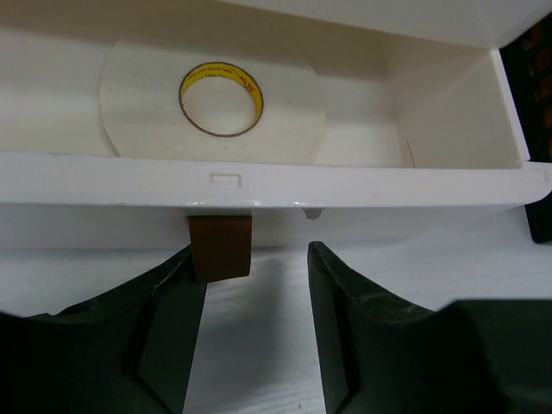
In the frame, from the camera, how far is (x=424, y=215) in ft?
0.42

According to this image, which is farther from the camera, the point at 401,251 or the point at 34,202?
the point at 401,251

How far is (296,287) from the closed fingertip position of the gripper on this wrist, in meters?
0.04

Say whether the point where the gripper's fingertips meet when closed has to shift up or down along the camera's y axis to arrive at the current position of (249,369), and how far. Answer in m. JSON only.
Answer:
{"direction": "down", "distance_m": 0.057}

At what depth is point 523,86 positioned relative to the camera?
0.24m

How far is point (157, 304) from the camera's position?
3.36 inches

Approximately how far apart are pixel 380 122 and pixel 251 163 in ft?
0.47

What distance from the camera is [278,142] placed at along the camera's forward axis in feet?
0.60

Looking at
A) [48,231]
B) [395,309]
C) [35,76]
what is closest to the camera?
[395,309]

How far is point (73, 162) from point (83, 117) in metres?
0.10

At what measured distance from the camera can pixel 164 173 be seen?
0.09m

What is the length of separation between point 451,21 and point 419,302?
0.457 ft

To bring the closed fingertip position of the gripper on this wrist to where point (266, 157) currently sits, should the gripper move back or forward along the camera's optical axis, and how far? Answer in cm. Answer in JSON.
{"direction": "forward", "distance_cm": 3.0}

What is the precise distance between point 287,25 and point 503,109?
0.13 meters

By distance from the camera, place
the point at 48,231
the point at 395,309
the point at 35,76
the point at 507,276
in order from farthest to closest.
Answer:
the point at 507,276, the point at 35,76, the point at 48,231, the point at 395,309

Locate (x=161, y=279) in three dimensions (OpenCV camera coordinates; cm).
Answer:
(-3.1, 2.0, 9.7)

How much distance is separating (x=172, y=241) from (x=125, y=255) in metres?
0.03

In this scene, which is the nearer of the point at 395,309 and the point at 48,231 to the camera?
the point at 395,309

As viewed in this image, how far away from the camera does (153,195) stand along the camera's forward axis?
0.297 ft

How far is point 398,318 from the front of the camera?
0.215ft

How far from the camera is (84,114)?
0.549 feet

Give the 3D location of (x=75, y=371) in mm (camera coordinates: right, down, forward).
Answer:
(-32, 27, 55)

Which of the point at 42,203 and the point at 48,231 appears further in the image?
the point at 48,231

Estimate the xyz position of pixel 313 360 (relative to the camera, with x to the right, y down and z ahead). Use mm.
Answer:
(22, 74, 165)

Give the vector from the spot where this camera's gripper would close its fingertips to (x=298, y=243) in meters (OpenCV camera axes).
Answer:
(0.020, 0.000, 0.024)

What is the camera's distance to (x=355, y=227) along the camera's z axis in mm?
145
